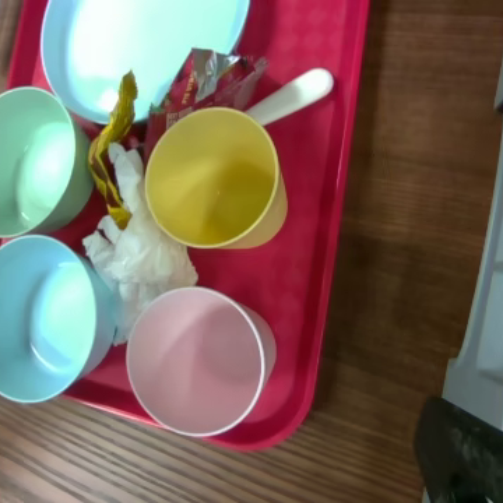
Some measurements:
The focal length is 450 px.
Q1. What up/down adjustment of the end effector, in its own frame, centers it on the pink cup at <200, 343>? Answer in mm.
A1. Down by 113 mm

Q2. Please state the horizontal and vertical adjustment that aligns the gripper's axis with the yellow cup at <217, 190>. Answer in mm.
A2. Right by 12 mm, down by 20 mm

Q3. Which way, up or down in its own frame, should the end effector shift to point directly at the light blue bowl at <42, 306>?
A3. Down

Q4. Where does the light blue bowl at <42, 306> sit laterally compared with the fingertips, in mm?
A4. Left by 131 mm

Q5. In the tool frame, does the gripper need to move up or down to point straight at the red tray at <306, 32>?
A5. Up

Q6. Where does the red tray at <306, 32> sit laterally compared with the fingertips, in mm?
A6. Right by 75 mm

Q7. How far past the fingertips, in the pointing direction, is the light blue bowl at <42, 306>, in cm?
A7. About 25.0 cm

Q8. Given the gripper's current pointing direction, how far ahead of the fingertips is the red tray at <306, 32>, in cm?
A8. About 28.4 cm

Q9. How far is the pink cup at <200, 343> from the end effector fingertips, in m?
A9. About 0.213 m

